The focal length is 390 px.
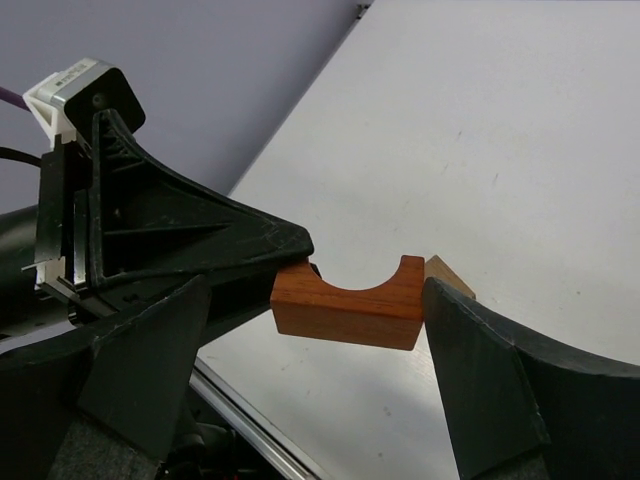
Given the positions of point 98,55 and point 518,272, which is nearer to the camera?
point 518,272

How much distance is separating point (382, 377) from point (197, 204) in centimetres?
31.6

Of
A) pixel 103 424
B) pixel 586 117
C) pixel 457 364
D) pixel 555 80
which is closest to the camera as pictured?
pixel 103 424

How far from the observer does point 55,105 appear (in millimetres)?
202

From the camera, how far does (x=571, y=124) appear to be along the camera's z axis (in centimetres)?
46.6

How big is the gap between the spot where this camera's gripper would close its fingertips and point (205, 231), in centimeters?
5.2

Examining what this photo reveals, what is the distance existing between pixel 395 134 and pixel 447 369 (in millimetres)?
491

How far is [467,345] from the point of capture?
0.100 m

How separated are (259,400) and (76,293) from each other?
1.197 ft

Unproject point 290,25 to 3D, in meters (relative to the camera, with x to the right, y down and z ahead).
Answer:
(-0.068, -0.376, 0.692)

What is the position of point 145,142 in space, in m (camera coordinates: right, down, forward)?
(-0.267, -0.138, 0.569)

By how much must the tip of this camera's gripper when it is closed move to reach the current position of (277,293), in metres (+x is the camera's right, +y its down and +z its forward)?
(-0.015, 0.003, 0.008)

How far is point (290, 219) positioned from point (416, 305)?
431 millimetres

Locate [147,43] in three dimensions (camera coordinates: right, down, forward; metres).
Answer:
(-0.245, -0.262, 0.525)

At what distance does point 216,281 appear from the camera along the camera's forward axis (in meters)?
0.155

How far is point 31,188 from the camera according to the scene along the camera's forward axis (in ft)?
1.580

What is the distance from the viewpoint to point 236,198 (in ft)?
2.085

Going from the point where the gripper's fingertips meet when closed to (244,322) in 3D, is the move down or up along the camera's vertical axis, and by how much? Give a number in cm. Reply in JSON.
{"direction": "down", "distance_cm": 2.3}

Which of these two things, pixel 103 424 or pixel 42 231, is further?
pixel 42 231

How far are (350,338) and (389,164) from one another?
0.411 meters

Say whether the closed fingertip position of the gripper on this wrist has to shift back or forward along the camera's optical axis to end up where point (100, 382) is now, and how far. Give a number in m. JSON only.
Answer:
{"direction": "back", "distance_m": 0.068}

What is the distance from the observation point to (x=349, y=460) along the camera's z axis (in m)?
0.393

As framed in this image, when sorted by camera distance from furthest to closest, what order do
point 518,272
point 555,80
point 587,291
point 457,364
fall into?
point 555,80, point 518,272, point 587,291, point 457,364

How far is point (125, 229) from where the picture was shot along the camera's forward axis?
0.533 ft

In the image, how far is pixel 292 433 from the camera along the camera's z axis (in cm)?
42.7

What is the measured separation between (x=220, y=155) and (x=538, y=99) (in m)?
0.491
